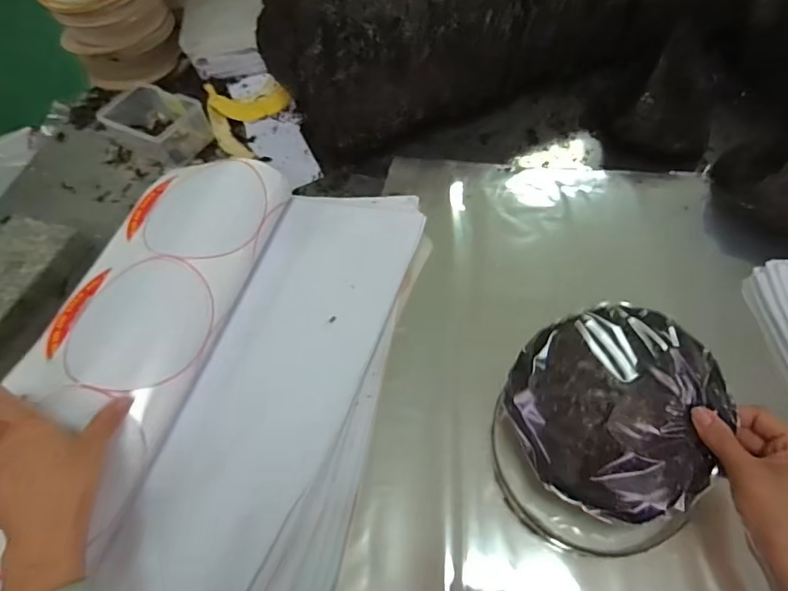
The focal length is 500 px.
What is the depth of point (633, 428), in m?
0.397
